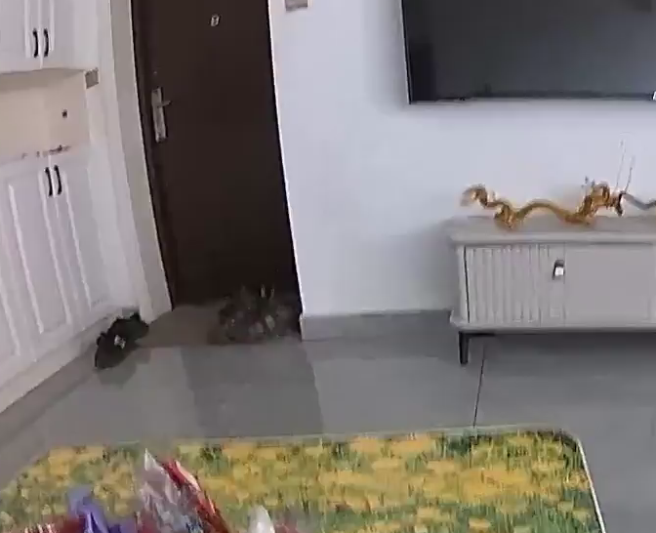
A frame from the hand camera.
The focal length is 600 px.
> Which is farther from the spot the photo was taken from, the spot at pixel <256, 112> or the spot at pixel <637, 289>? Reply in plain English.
In this photo, of the spot at pixel <256, 112> and the spot at pixel <637, 289>, the more distant one is the spot at pixel <256, 112>.
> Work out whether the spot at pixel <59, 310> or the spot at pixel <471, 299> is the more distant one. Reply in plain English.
Of the two, the spot at pixel <59, 310> and the spot at pixel <471, 299>, the farther is the spot at pixel <59, 310>.
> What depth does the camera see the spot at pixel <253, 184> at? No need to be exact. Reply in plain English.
From the viewpoint of this photo, the spot at pixel <253, 184> is 9 feet away.
